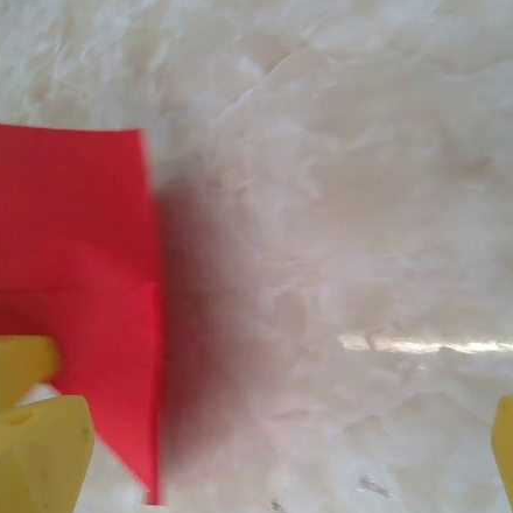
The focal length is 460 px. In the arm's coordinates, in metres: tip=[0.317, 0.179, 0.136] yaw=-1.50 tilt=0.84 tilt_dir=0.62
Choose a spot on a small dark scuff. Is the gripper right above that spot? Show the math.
Small dark scuff: pixel (366, 484)
Spot straight below the gripper: (436, 383)
Offset right in the image ≈ -0.035 m
Offset up in the image ≈ -0.045 m
Image right, in the arm's axes = (cos(yaw), sin(yaw)) = (cos(-1.50), sin(-1.50)) = (0.071, -0.997)
Image up, in the arm's axes = (-sin(yaw), cos(yaw)) = (0.997, 0.071)
Move = offset right × image right + offset up × image up = -0.035 × (0.071, -0.997) + (-0.045) × (0.997, 0.071) = (-0.047, 0.032) m
New position = tip + move = (0.317, 0.179) + (-0.047, 0.032) = (0.270, 0.211) m
Distance to move = √((-0.047)² + 0.032²) = 0.057 m
Lined up (within 0.02 m)? 0.057 ≥ 0.02, so no
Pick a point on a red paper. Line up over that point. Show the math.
Red paper: pixel (46, 246)
Spot straight below the gripper: (436, 383)
Offset right in the image ≈ -0.152 m
Offset up in the image ≈ 0.062 m
Image right, in the arm's axes = (cos(yaw), sin(yaw)) = (cos(-1.50), sin(-1.50)) = (0.071, -0.997)
Image up, in the arm's axes = (-sin(yaw), cos(yaw)) = (0.997, 0.071)
Move = offset right × image right + offset up × image up = -0.152 × (0.071, -0.997) + 0.062 × (0.997, 0.071) = (0.051, 0.156) m
New position = tip + move = (0.317, 0.179) + (0.051, 0.156) = (0.368, 0.335) m
Distance to move = √(0.051² + 0.156²) = 0.164 m
Lined up before moving (within 0.02 m)? 0.164 ≥ 0.02, so no
